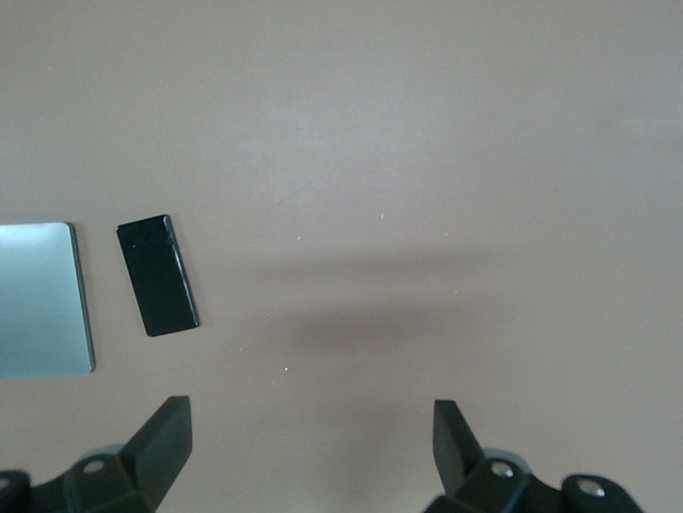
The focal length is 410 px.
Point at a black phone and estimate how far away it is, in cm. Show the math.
Location: (158, 274)
Edges: (141, 220), (174, 333)
Apparent span = √((174 − 141)² + (333 − 220)²) = 118 px
Actual span ≈ 16.0 cm
Distance from the camera = focal length × actual span / apparent span = 410 × 16.0 / 118 = 55.6 cm
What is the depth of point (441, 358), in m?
0.584
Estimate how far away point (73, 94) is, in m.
0.528
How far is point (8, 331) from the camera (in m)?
0.567
